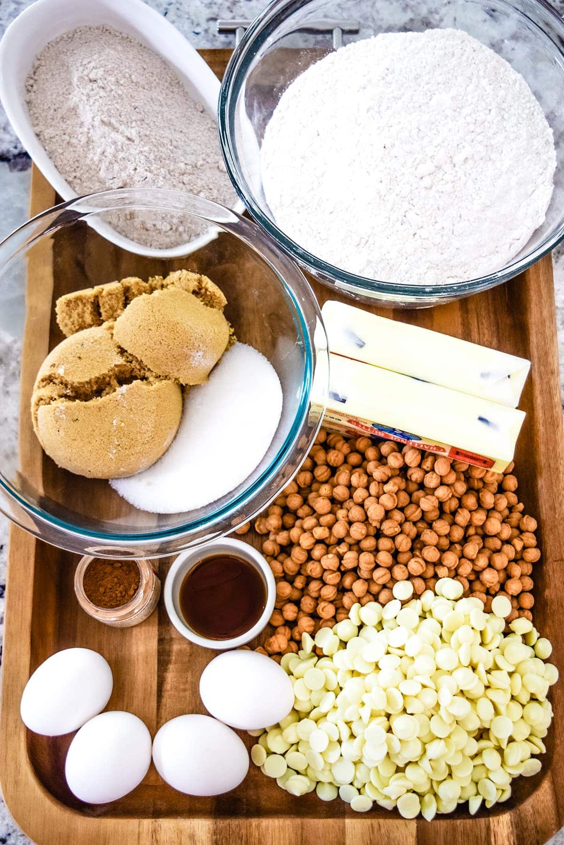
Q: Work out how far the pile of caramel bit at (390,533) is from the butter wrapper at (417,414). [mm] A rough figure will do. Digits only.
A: 74
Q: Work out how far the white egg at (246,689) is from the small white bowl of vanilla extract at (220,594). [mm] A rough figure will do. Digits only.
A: 69
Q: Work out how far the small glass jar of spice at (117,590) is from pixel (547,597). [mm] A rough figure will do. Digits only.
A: 253
